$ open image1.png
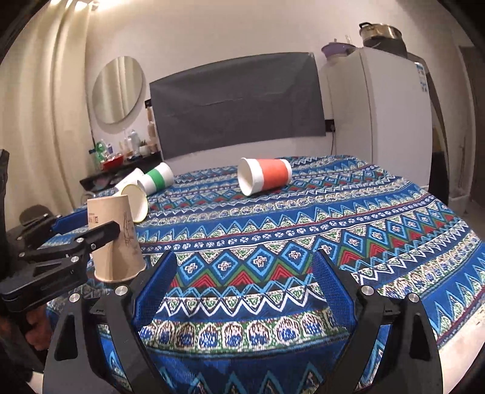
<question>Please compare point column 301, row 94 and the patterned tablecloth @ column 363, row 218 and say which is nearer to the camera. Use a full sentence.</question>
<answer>Point column 301, row 94 and the patterned tablecloth @ column 363, row 218 differ in depth, and the closer of them is the patterned tablecloth @ column 363, row 218.</answer>
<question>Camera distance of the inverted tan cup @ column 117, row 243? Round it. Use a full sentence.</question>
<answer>From the lens, the inverted tan cup @ column 117, row 243 is about 0.16 metres away.</answer>
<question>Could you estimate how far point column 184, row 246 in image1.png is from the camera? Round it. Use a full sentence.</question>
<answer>Seen from the camera, point column 184, row 246 in image1.png lies at a depth of 0.23 metres.</answer>
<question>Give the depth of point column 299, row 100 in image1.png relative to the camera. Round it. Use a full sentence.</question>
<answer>The distance from the camera to point column 299, row 100 in image1.png is 1.05 metres.</answer>
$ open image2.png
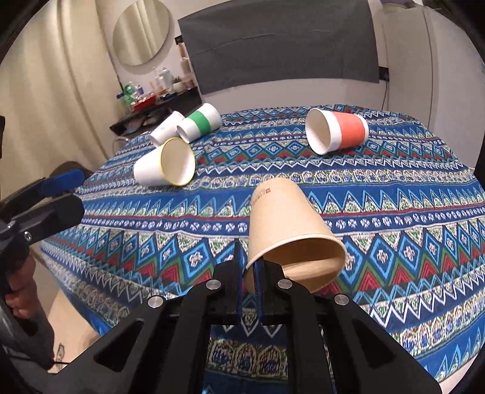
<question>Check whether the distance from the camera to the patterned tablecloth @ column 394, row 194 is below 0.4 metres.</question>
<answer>yes</answer>
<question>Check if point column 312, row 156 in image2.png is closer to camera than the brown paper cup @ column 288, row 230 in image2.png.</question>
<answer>no</answer>
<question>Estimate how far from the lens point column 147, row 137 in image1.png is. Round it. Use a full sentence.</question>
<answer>The range from the camera to point column 147, row 137 in image1.png is 1.22 metres.</answer>
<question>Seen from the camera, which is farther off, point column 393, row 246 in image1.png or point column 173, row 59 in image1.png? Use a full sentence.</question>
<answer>Of point column 393, row 246 in image1.png and point column 173, row 59 in image1.png, the one sitting further away is point column 173, row 59 in image1.png.</answer>
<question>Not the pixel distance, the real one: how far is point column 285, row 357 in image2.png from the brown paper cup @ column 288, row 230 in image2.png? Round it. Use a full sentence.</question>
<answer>Point column 285, row 357 in image2.png and the brown paper cup @ column 288, row 230 in image2.png are 0.09 metres apart.</answer>
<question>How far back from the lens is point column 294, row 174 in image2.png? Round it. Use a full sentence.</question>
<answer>Point column 294, row 174 in image2.png sits 0.25 metres from the camera.</answer>
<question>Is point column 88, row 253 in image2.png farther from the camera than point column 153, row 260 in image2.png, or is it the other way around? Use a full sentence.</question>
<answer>When point column 88, row 253 in image2.png and point column 153, row 260 in image2.png are compared by camera distance, the farther is point column 88, row 253 in image2.png.</answer>
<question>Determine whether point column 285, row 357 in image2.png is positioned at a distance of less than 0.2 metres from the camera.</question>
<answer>yes</answer>
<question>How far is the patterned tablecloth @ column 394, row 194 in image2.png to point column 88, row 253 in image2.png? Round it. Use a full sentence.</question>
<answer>A string stretched from the patterned tablecloth @ column 394, row 194 in image2.png to point column 88, row 253 in image2.png would measure 0.45 metres.</answer>
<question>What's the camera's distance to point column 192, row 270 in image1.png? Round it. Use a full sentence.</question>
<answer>Relative to the camera, point column 192, row 270 in image1.png sits at a depth of 0.19 metres.</answer>
